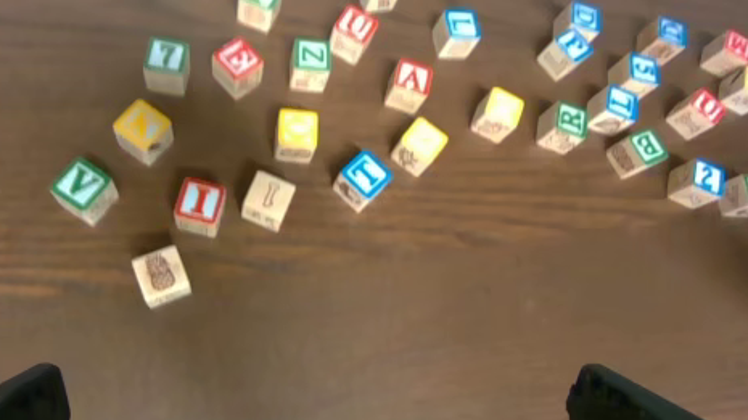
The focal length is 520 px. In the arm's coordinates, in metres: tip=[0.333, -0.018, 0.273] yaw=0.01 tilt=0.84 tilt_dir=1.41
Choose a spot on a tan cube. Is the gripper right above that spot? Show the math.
Tan cube: at (158, 267)
Where the gripper would land: (232, 407)
Offset right in the image ~ -0.055 m
Offset up in the image ~ 0.086 m
Image right, in the arm's axes = (cos(yaw), sin(yaw)) = (cos(0.01), sin(0.01)) = (1.000, 0.010)
Image up, in the arm's axes = (-sin(yaw), cos(yaw)) = (-0.010, 1.000)
Move = offset right * image right + offset up * image up = -0.055 * (1.000, 0.010) + 0.086 * (-0.010, 1.000) = (-0.056, 0.085) m
New position = tip + move = (0.333, -0.018) + (-0.056, 0.085) = (0.277, 0.067) m
Distance to move = sqrt((-0.056)**2 + 0.085**2) = 0.102 m
Lined up (within 0.02 m)? 0.102 >= 0.02, so no
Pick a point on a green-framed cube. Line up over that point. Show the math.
Green-framed cube: at (82, 190)
Where the gripper would land: (232, 407)
Offset right in the image ~ -0.111 m
Offset up in the image ~ 0.135 m
Image right, in the arm's axes = (cos(yaw), sin(yaw)) = (cos(0.01), sin(0.01)) = (1.000, 0.010)
Image up, in the arm's axes = (-sin(yaw), cos(yaw)) = (-0.010, 1.000)
Move = offset right * image right + offset up * image up = -0.111 * (1.000, 0.010) + 0.135 * (-0.010, 1.000) = (-0.112, 0.134) m
New position = tip + move = (0.333, -0.018) + (-0.112, 0.134) = (0.221, 0.116) m
Distance to move = sqrt((-0.112)**2 + 0.134**2) = 0.175 m
Already lined up (within 0.02 m)? 0.175 >= 0.02, so no
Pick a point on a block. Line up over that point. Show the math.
Block: at (423, 142)
Where the gripper would land: (232, 407)
Offset right in the image ~ 0.136 m
Offset up in the image ~ 0.198 m
Image right, in the arm's axes = (cos(yaw), sin(yaw)) = (cos(0.01), sin(0.01)) = (1.000, 0.010)
Image up, in the arm's axes = (-sin(yaw), cos(yaw)) = (-0.010, 1.000)
Move = offset right * image right + offset up * image up = 0.136 * (1.000, 0.010) + 0.198 * (-0.010, 1.000) = (0.134, 0.199) m
New position = tip + move = (0.333, -0.018) + (0.134, 0.199) = (0.467, 0.181) m
Distance to move = sqrt(0.134**2 + 0.199**2) = 0.240 m
Already lined up (within 0.02 m)? 0.240 >= 0.02, so no
